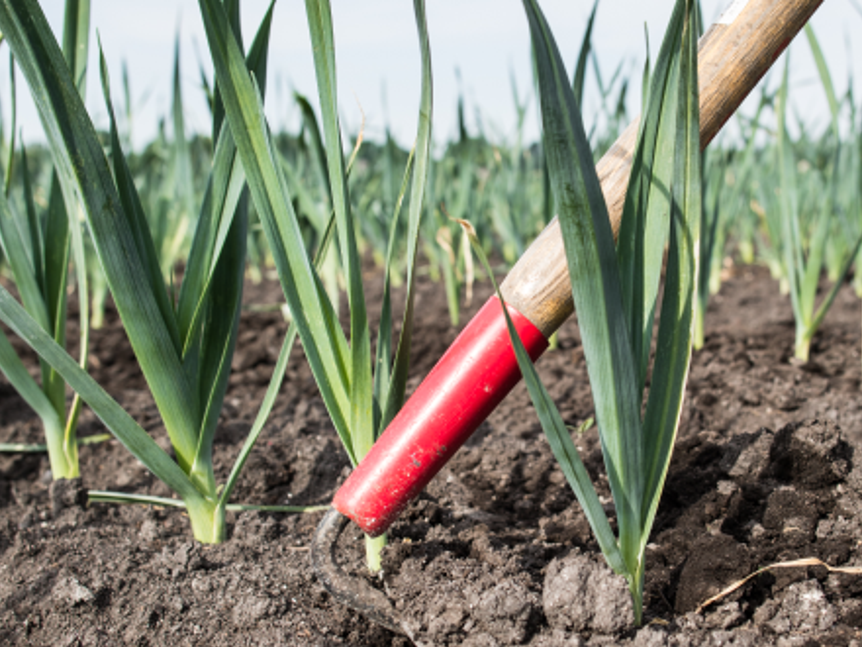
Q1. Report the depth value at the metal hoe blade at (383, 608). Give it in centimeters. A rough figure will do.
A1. 46 centimeters

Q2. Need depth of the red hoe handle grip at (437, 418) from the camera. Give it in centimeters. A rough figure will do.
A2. 42 centimeters

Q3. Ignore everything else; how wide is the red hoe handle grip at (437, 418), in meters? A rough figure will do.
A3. 0.03 meters

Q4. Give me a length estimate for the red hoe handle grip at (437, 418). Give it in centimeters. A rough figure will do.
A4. 13 centimeters

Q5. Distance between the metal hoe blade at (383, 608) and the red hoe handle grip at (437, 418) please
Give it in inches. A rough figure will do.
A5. 4 inches

